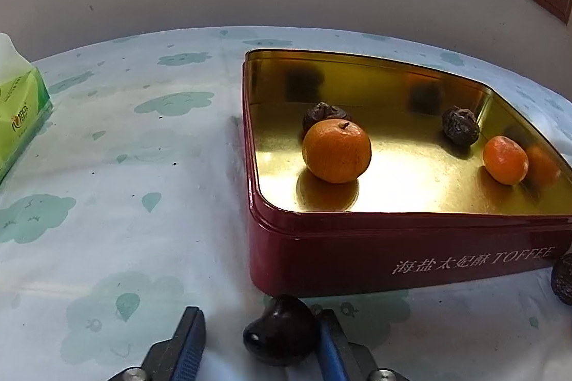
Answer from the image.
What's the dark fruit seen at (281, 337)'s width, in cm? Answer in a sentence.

The width of the dark fruit seen at (281, 337) is 2.6 centimeters.

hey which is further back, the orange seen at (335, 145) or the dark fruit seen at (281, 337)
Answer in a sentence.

Ranking the orange seen at (335, 145) and the dark fruit seen at (281, 337) by depth, the farther comes out as the orange.

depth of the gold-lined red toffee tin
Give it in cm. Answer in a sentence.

Relative to the camera, the gold-lined red toffee tin sits at a depth of 10.1 centimeters.

